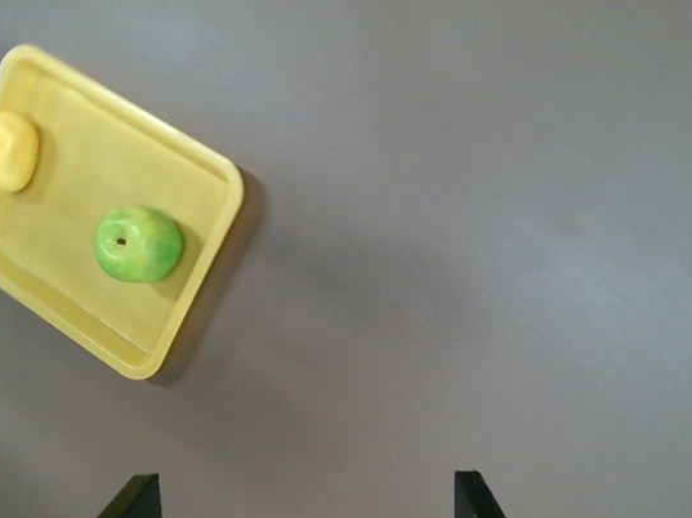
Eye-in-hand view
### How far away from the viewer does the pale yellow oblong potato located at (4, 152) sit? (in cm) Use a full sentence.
Measured from the camera, the pale yellow oblong potato located at (4, 152) is 54.3 cm away.

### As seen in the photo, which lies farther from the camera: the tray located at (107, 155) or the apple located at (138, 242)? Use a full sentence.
Of the tray located at (107, 155) and the apple located at (138, 242), the more remote from the camera is the tray.

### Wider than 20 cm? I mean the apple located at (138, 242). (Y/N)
N

